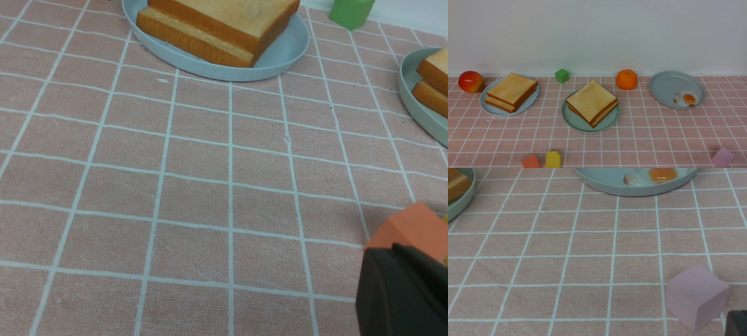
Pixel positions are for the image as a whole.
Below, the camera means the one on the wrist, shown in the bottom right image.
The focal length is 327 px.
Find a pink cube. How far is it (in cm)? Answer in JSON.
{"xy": [696, 296], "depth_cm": 24.0}
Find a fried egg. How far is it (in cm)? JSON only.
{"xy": [659, 173], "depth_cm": 42.7}
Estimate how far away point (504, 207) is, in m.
0.410
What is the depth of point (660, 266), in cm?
31.8
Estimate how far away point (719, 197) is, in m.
0.397
